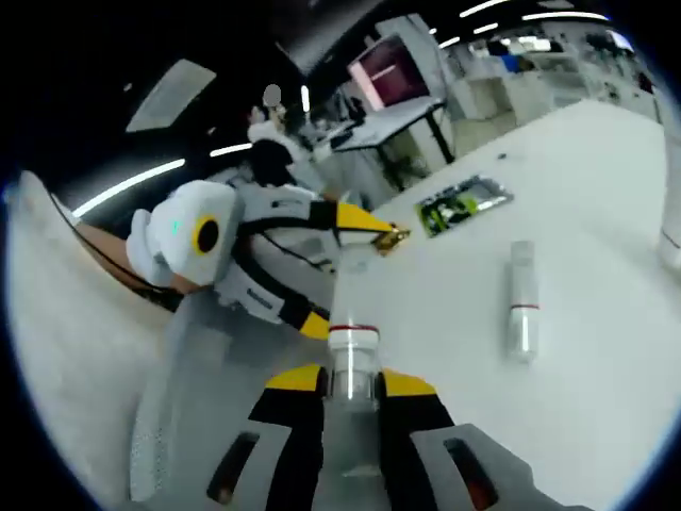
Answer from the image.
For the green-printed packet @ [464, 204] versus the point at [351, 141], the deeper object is the point at [351, 141].
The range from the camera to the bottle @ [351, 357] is 0.108 meters.
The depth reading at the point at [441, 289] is 0.245 meters.
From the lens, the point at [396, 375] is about 0.101 meters away.
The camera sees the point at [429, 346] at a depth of 0.205 meters.
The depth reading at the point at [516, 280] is 0.170 meters.
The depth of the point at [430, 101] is 0.448 meters.
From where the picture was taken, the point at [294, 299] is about 0.180 meters away.
